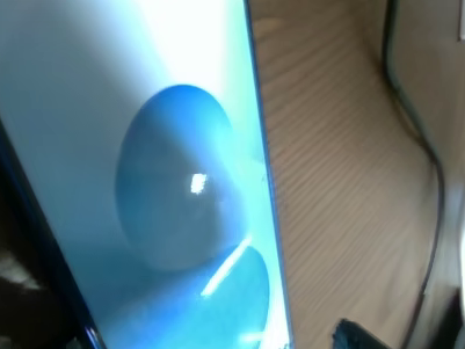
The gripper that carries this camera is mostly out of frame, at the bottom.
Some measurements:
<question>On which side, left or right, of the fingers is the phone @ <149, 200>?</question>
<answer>left</answer>
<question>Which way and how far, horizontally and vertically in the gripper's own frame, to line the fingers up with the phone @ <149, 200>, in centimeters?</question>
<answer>left: 1.5 cm, up: 3.4 cm</answer>
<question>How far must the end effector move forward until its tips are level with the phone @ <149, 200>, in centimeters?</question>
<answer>1.1 cm</answer>
